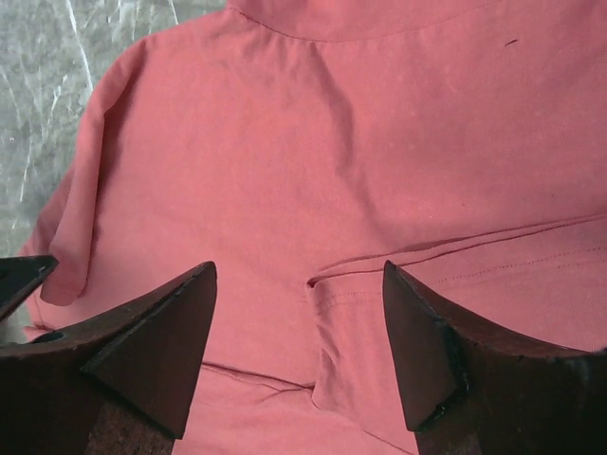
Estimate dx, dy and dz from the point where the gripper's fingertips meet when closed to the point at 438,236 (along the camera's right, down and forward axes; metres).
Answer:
(0.078, -0.012, 0.063)

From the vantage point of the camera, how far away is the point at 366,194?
0.226 m

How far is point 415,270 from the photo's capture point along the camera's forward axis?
22.2 centimetres

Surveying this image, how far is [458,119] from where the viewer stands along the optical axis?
19.5cm

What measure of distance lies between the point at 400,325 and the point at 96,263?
350 millimetres

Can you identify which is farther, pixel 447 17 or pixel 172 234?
pixel 172 234

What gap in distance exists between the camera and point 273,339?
11.23 inches

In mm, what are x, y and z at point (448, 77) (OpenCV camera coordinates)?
(71, -77, 192)

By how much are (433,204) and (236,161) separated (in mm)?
138

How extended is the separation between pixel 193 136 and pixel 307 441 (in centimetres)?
25.3

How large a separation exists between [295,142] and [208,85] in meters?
0.079

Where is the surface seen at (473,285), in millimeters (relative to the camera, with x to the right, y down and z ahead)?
(91, 34, 209)

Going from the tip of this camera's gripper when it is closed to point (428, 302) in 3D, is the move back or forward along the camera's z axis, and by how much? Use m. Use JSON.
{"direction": "back", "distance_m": 0.050}

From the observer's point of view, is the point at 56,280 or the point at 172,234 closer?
the point at 172,234

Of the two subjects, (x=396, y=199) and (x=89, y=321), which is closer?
(x=89, y=321)

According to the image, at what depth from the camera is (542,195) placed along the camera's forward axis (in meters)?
0.185

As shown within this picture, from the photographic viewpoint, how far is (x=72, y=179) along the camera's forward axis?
35.0cm

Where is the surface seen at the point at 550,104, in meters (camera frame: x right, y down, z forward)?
(0.114, -0.058, 0.175)

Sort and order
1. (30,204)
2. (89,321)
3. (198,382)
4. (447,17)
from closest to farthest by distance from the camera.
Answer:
(89,321) < (447,17) < (198,382) < (30,204)

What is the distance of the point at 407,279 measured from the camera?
0.123m

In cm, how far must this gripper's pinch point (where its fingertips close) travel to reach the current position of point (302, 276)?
11.3

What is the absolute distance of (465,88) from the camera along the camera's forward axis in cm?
19.0

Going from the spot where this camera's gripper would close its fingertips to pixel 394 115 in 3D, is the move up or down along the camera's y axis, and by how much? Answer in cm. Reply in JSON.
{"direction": "up", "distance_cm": 8.0}

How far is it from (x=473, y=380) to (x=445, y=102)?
16.5 cm

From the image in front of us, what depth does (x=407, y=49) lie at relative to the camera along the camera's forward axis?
0.198m

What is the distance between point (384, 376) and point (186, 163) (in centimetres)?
21.1

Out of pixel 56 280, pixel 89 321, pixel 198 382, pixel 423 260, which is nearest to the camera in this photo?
pixel 89 321
